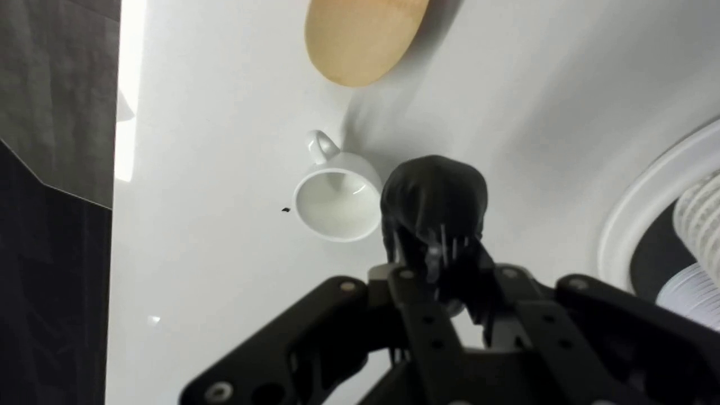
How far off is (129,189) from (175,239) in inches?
2.37

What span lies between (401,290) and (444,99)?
185mm

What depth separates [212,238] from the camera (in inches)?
14.87

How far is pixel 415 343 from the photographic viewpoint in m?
0.090

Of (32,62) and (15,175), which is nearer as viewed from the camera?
(32,62)

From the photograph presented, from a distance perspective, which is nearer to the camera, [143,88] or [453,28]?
[453,28]

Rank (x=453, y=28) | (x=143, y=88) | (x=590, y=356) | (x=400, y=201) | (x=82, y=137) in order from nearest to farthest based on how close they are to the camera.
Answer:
(x=590, y=356), (x=400, y=201), (x=453, y=28), (x=143, y=88), (x=82, y=137)

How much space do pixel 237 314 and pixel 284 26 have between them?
30.7 centimetres

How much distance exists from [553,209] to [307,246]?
205 mm

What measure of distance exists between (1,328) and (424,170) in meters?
2.718

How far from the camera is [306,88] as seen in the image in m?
0.279

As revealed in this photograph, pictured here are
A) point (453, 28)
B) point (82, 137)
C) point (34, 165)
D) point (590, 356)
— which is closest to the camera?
point (590, 356)

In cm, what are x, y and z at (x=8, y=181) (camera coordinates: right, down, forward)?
(-124.8, -8.0, 145.6)

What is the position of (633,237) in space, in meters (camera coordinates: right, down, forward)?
(0.201, 0.024, 0.308)

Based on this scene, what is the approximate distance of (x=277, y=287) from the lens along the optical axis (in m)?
0.409

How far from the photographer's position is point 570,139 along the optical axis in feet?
0.913

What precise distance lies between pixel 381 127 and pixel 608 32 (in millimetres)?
145

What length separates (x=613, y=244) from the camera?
0.319 m

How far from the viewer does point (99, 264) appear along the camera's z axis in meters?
1.667

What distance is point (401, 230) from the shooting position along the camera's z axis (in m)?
0.159

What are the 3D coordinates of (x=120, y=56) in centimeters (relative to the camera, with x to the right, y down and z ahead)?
(-16.6, -10.1, 28.2)

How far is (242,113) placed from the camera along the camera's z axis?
0.972 ft
